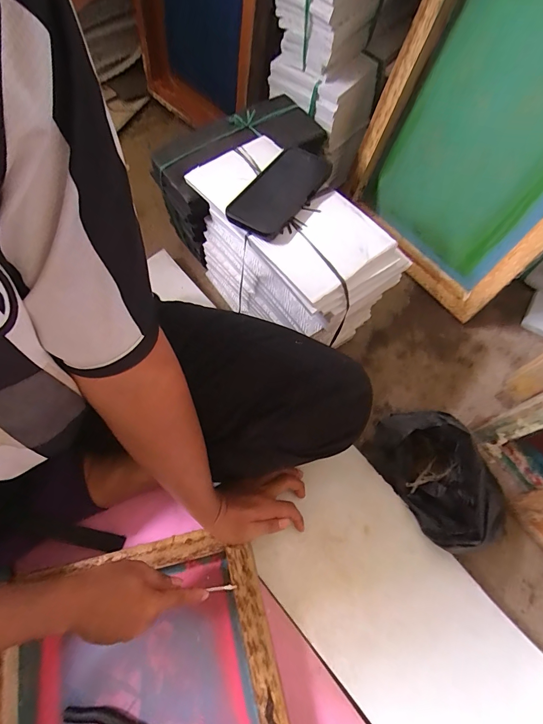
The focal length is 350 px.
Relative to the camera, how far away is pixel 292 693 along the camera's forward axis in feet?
1.438

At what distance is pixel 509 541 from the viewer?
512 mm

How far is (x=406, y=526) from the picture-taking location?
52.5 centimetres

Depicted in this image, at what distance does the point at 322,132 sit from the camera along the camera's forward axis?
2.089 feet

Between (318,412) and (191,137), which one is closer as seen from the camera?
(318,412)

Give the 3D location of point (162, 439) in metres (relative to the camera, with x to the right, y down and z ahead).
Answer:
(-0.114, 0.082, 0.361)

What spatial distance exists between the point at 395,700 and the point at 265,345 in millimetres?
490

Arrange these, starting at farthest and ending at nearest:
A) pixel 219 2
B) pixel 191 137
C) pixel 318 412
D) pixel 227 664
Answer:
pixel 191 137 > pixel 219 2 > pixel 227 664 > pixel 318 412

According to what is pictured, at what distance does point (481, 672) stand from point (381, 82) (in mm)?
927

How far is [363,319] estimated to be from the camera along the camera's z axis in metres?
0.614

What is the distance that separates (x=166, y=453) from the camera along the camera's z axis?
1.231 ft

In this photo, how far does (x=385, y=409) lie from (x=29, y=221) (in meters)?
0.554

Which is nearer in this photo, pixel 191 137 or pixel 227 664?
pixel 227 664

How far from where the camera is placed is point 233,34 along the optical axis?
26.64 inches

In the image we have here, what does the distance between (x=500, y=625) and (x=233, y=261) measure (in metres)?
0.655

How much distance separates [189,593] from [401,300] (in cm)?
60.2

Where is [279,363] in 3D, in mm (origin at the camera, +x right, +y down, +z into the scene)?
(8, 3, 424)

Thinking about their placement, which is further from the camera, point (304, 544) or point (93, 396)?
point (304, 544)

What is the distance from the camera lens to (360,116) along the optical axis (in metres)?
0.704

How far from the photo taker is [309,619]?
1.581 feet

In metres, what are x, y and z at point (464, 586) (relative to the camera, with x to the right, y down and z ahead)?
(0.272, 0.318, 0.492)

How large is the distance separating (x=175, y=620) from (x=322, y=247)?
1.769ft

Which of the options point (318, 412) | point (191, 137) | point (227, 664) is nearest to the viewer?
point (318, 412)
